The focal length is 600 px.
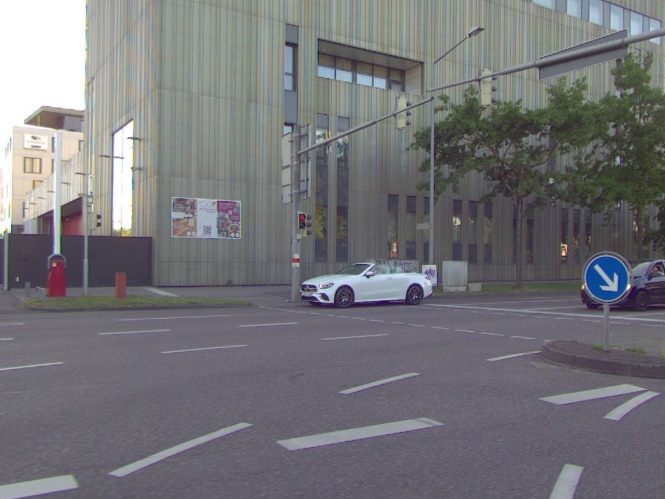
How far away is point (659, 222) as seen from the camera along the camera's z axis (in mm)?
43152

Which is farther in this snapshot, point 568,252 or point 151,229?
point 568,252

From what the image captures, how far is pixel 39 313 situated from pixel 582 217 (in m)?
37.7

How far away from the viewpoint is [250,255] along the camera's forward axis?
28.7 meters

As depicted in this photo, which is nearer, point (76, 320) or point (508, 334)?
point (508, 334)

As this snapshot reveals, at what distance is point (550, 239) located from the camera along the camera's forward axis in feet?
135

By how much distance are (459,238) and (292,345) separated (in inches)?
1120

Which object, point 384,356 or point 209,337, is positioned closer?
point 384,356

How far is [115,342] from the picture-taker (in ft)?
31.3

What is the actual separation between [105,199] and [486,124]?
21578 millimetres

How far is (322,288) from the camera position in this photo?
1917 cm

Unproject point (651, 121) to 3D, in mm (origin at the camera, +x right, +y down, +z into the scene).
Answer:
(17434, -6708, 33746)

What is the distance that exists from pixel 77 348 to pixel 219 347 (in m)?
2.14

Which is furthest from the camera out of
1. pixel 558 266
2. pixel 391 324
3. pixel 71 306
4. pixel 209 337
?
pixel 558 266

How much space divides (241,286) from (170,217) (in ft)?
15.1

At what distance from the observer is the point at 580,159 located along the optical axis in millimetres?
35329

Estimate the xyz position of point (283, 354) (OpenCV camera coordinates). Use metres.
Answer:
(-0.70, 1.42, 8.40)

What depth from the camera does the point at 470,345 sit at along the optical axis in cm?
951

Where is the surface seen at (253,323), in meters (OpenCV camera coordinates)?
(-1.71, 1.53, 12.90)

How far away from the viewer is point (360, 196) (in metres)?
32.3

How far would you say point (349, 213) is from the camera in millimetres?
31980

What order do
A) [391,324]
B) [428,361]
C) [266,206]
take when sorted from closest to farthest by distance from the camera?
[428,361], [391,324], [266,206]

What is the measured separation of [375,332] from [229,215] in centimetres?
1820
